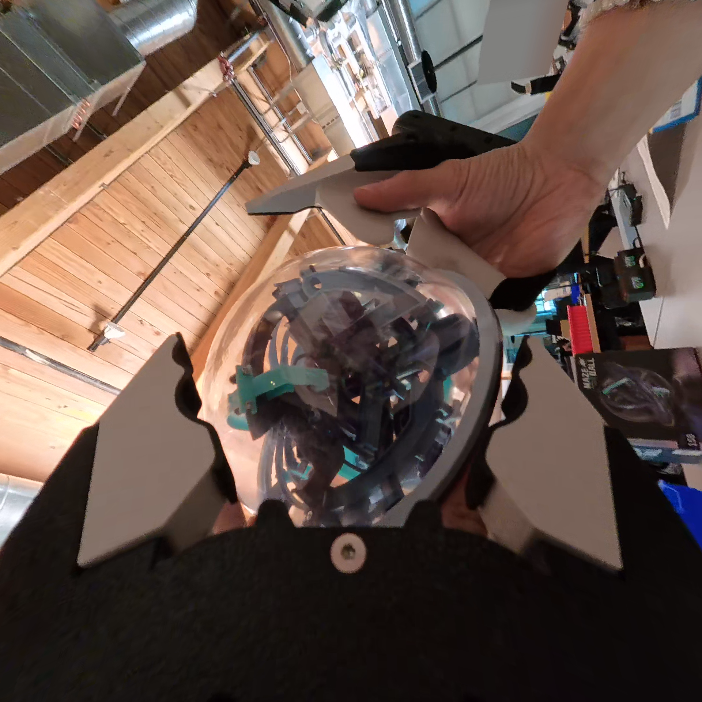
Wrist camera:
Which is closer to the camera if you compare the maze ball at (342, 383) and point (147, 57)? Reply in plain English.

Closer: the maze ball at (342, 383)

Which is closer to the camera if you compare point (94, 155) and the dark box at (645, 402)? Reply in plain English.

Closer: the dark box at (645, 402)

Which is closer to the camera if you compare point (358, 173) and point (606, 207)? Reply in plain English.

Closer: point (358, 173)

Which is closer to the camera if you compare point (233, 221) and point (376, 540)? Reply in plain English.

Closer: point (376, 540)

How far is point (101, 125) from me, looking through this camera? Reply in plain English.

6.8 ft.

